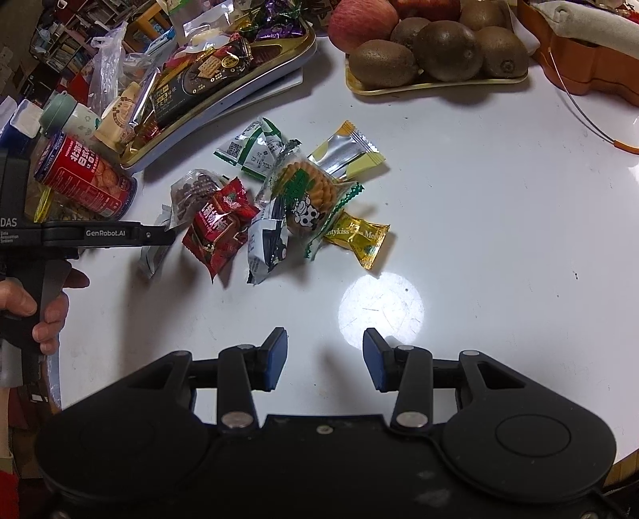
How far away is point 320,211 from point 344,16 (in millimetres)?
208

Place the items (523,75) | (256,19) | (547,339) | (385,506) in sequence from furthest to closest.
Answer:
(256,19) → (523,75) → (547,339) → (385,506)

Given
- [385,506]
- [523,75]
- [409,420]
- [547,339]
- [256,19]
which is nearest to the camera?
[385,506]

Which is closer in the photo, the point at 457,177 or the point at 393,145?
the point at 457,177

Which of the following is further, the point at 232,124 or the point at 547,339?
the point at 232,124

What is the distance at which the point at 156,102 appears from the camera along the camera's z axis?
282 mm

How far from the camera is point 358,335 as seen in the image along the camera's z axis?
0.663 ft

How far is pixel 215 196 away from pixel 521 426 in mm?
257

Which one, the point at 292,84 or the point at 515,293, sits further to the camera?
the point at 292,84

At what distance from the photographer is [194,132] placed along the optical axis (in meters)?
0.354

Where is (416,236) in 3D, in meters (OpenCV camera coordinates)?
(0.065, -0.018, 0.208)

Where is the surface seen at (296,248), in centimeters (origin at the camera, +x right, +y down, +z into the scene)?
(-2.4, -1.1, 24.0)

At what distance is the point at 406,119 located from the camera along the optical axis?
0.242 meters

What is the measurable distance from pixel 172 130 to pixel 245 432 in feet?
1.146

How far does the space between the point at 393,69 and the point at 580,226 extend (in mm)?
202

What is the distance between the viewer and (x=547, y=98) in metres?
0.197

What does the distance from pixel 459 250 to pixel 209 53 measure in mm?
347

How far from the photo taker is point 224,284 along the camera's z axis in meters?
0.255

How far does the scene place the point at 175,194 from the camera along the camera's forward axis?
0.267 m

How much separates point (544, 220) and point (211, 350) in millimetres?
291

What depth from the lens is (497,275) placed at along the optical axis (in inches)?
7.06

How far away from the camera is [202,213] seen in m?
0.241

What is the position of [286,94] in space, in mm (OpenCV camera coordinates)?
(-47, -196, 310)
